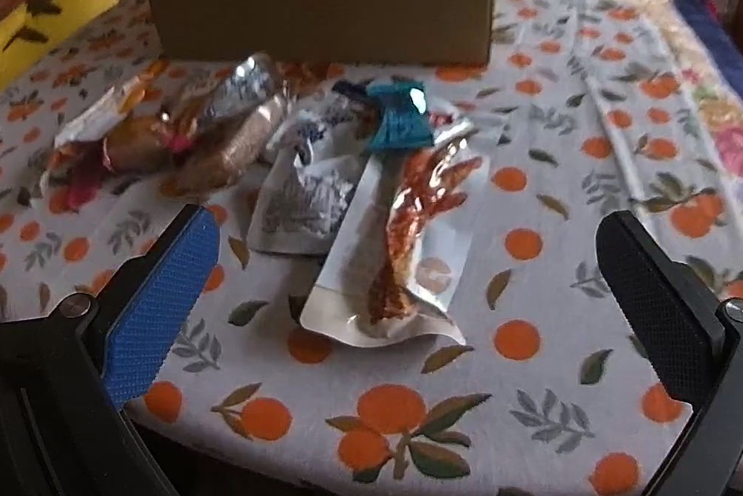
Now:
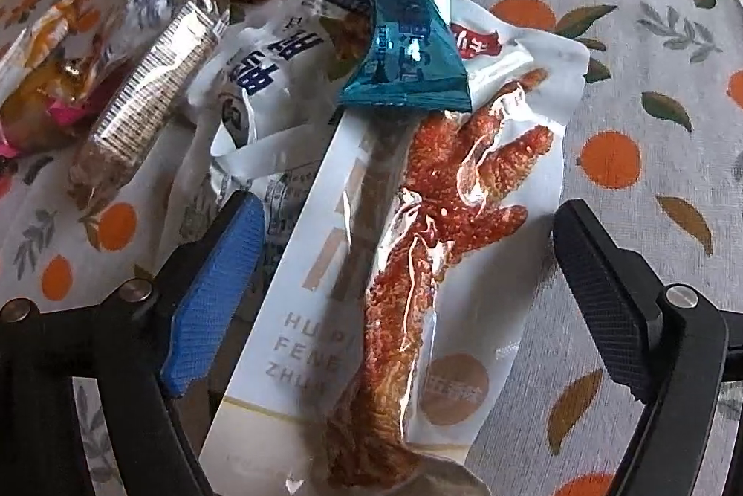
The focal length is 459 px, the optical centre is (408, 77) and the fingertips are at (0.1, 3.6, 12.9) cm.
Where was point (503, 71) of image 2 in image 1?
[454, 131]
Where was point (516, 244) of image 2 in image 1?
[462, 210]
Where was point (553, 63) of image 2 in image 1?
[484, 126]
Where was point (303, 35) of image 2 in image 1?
[340, 115]
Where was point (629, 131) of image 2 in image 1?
[520, 167]
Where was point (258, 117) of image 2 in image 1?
[316, 155]
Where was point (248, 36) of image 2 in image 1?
[303, 114]
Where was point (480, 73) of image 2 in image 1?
[441, 133]
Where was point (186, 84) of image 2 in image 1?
[270, 135]
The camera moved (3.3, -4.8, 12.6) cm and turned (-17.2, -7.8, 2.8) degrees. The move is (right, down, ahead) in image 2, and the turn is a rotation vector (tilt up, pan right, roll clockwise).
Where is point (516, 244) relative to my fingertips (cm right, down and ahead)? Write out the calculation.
Same point in image 1: (462, 210)
Lens distortion: small
Corrected for the turn = (462, 210) rotated by (17.2, 7.8, -2.8) degrees = (527, 66)
Disparity in y = 66 − 244 = -178 px
Pixels from centre = 66 − 77 = -11 px
Depth = (focal length × move down − pixels from centre × move ahead) ÷ disparity = (459 × (-4.8) − (-11) × 12.6) ÷ (-178) = (-2203.2 − (-138.6)) ÷ (-178) = -2064.6 ÷ (-178) = 11.6 cm
Right of the camera ≈ 2.9 cm
Down from the camera ≈ 4.5 cm
From the fingertips = (right, down, depth) − fingertips = (2.9, 4.5, 11.6) − (0.1, 3.6, 12.9) = (2.8, 0.9, -1.3) cm
Would closing now pinch that exact spot? maybe
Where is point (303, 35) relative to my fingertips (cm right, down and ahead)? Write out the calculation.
Same point in image 1: (340, 115)
Lens distortion: small
Corrected for the turn = (340, 115) rotated by (17.2, 7.8, -2.8) degrees = (401, -23)
Disparity in x = 401 − 303 = 98 px
Pixels from centre = 401 − 408 = -7 px
Depth = (focal length × move right − pixels from centre × move ahead) ÷ disparity = (459 × 3.3 − (-7) × 12.6) ÷ 98 = (1514.7 − (-88.2)) ÷ 98 = 1602.9 ÷ 98 = 16.4 cm
Right of the camera = (x − centre x) × depth ÷ focal length = (303 − 408) × 16.4 ÷ 459 = -3.8 cm
Down from the camera = (y − centre y) × depth ÷ focal length = (35 − 77) × 16.4 ÷ 459 = -1.5 cm
From the fingertips = (right, down, depth) − fingertips = (-3.8, -1.5, 16.4) − (0.1, 3.6, 12.9) = (-3.9, -5.1, 3.5) cm
Would closing now pinch that exact spot? no
